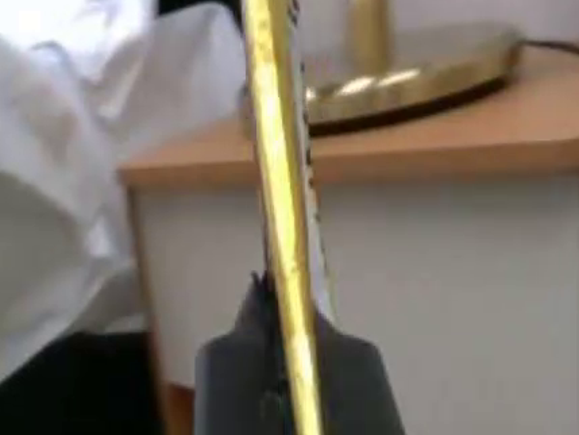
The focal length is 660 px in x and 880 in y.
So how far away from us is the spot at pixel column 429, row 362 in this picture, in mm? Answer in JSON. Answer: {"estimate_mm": 451}
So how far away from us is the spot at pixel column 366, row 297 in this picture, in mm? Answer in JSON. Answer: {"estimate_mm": 465}
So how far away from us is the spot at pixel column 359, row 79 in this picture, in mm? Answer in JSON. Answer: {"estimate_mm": 494}
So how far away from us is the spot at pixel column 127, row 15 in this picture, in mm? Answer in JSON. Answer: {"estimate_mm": 712}
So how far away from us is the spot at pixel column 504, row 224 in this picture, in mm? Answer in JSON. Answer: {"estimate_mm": 400}
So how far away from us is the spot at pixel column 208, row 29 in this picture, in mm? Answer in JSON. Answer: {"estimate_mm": 869}
